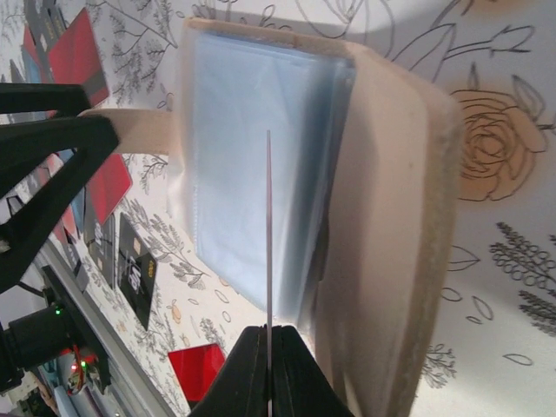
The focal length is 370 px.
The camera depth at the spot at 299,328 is 6 in.
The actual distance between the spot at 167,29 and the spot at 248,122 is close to 3 in.
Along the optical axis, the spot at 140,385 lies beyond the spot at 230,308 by 6 in.
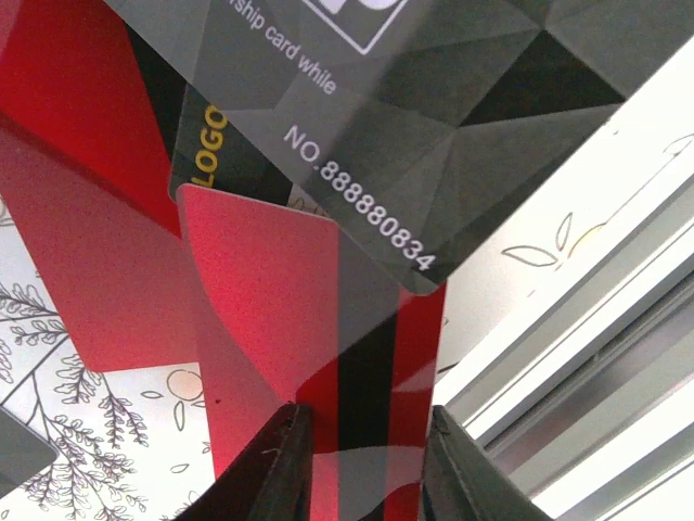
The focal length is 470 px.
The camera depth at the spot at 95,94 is 3 in.
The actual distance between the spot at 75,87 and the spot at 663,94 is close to 4 in.
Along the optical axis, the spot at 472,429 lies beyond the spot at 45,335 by 1 in.
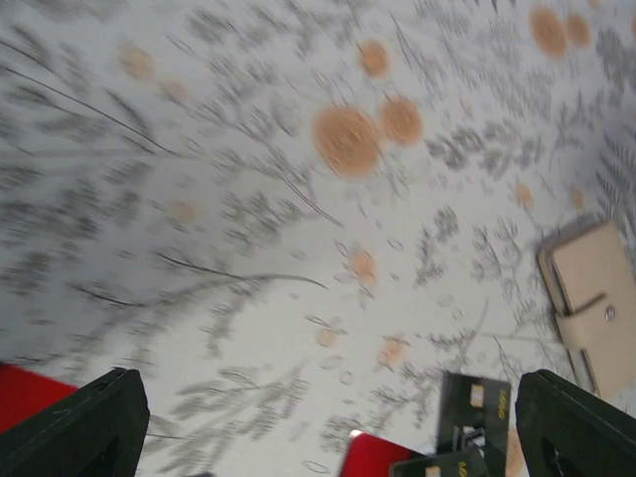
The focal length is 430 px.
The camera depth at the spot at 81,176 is 7 in.
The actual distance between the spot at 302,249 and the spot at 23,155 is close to 5 in.
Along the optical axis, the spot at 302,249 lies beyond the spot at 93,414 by 5 in.
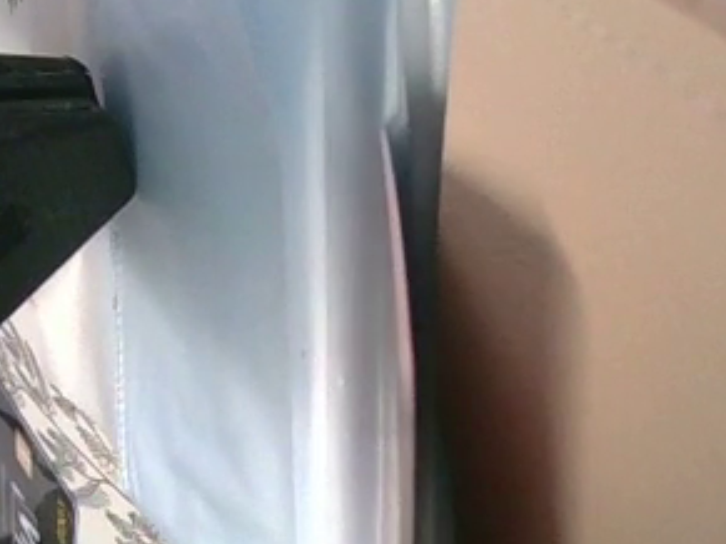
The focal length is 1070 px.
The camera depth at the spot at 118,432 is 7 in.
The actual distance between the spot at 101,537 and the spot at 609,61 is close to 7 in.
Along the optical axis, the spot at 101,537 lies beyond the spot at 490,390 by 5 in.
